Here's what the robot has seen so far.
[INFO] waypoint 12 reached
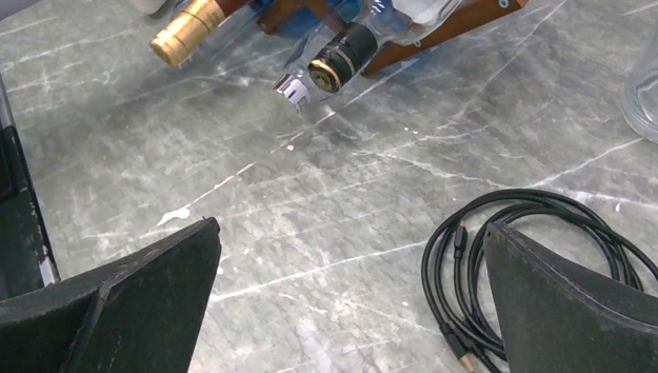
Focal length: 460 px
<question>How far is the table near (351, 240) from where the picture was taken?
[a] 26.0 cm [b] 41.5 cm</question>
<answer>[b]</answer>
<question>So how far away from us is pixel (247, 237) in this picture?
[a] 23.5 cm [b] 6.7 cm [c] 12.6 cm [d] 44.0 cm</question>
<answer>[d]</answer>
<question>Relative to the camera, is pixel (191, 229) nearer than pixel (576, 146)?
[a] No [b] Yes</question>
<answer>[b]</answer>
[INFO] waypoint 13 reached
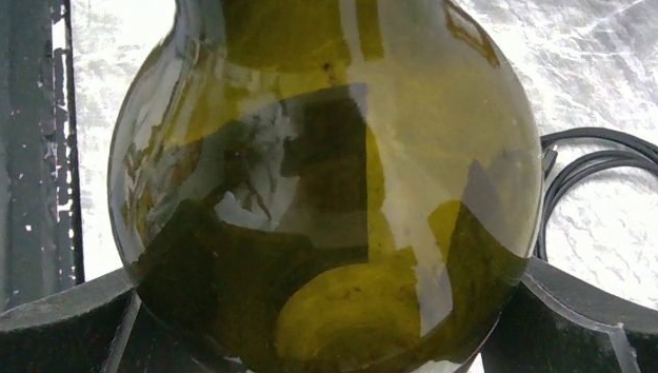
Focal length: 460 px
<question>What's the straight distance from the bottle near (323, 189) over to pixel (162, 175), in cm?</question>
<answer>2.6 cm</answer>
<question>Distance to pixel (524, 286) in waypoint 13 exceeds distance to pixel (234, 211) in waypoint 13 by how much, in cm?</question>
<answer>2.4 cm</answer>
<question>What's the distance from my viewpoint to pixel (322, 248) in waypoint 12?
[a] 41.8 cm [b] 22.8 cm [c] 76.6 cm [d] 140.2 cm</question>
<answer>[a]</answer>
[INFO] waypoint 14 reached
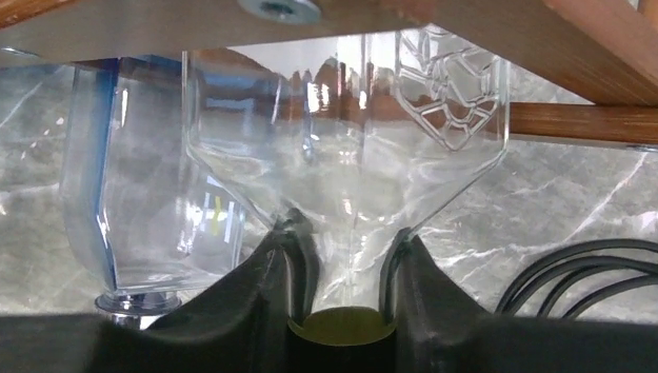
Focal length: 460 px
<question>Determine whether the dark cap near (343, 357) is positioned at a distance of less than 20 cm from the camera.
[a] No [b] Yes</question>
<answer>[b]</answer>
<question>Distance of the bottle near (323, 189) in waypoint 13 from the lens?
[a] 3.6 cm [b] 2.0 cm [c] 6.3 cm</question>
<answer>[c]</answer>
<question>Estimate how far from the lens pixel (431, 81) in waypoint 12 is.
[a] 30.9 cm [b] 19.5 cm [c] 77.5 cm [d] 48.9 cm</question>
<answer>[d]</answer>
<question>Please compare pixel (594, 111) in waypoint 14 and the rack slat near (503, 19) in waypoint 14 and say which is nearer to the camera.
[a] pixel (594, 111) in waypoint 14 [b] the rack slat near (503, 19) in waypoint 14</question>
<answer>[b]</answer>
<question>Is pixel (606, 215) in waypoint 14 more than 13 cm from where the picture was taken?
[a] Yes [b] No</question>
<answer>[a]</answer>
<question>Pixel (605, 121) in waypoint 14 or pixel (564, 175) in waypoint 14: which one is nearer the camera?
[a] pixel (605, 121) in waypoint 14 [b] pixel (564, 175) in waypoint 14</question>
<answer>[a]</answer>
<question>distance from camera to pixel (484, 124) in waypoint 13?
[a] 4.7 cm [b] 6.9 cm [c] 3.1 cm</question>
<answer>[b]</answer>
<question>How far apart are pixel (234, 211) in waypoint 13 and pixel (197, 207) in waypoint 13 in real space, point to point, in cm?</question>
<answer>0.6 cm</answer>
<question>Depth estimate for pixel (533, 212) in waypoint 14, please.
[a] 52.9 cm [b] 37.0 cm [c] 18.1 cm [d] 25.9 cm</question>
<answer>[d]</answer>
